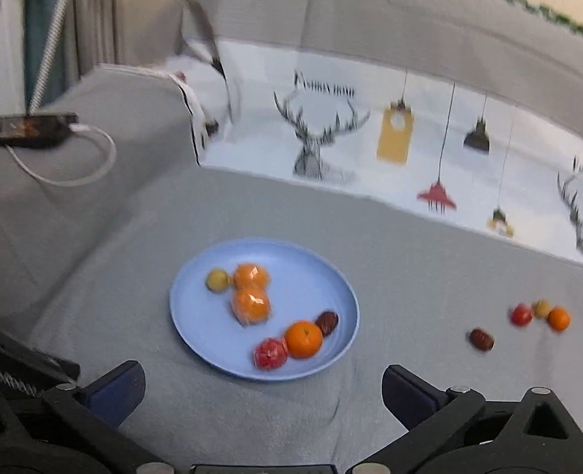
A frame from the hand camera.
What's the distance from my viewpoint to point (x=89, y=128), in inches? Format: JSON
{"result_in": 14.9}
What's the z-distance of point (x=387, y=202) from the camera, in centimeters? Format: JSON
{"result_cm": 64.0}
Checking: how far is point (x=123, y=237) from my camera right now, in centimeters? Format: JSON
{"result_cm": 46.5}
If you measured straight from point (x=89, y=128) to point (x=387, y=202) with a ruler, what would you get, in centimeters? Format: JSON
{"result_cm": 49.1}
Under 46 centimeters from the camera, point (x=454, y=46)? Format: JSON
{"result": false}
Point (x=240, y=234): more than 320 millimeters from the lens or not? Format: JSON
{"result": true}
